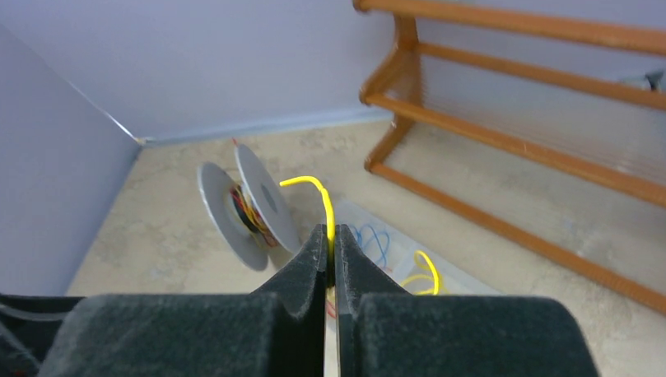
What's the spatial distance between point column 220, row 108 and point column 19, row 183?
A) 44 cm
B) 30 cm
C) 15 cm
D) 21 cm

A

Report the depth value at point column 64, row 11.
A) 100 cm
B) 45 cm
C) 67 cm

C

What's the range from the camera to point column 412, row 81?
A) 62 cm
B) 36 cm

A

